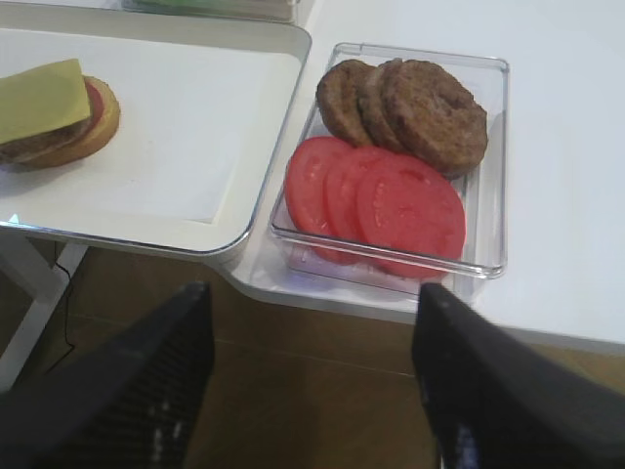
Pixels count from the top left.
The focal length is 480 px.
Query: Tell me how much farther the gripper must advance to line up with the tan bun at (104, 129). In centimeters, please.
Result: Approximately 27.2cm
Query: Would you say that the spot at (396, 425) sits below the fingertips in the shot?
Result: Yes
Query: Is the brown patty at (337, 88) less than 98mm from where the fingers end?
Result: No
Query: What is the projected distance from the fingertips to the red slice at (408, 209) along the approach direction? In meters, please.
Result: Approximately 0.180m
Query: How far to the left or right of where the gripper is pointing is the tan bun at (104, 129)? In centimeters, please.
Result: 16.3cm left
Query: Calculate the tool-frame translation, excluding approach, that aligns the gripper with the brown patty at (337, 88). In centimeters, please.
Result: 1.7cm right, then 3.1cm up
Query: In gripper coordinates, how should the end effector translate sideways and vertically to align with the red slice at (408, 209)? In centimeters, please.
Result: 6.1cm right, then 3.8cm down
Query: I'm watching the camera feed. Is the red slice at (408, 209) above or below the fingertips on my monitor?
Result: Above
